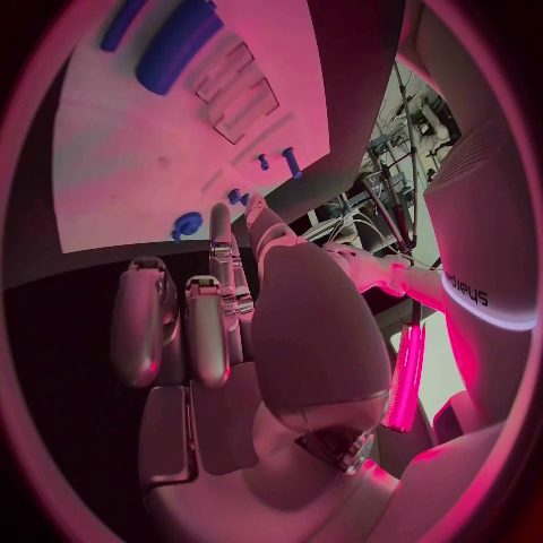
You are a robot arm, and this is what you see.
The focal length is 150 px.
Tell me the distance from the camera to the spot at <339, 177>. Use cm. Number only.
45.1

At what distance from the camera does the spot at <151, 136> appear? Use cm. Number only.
10.4

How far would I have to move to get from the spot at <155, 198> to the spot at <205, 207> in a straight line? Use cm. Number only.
11.1

